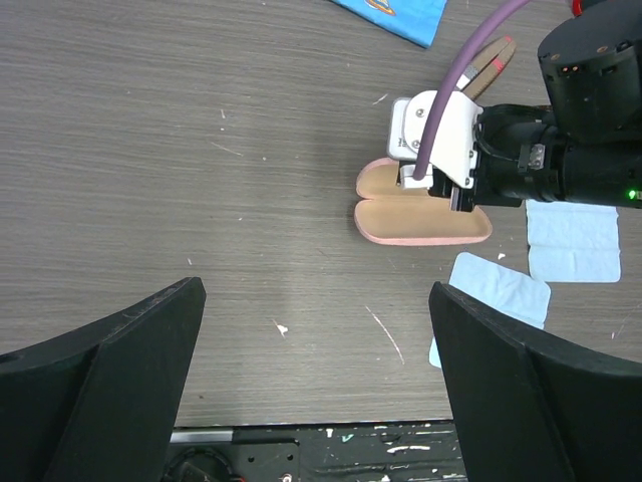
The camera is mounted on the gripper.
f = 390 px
Is the light blue cloth located at [520, 296] positioned to the left or right of the gripper in this frame? Answer in JSON. -> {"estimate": "right"}
What's the remaining forward stroke to the light blue cloth located at [520, 296]? Report lengths in inches. Roughly is fine. Answer in JSON. -> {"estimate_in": 7}
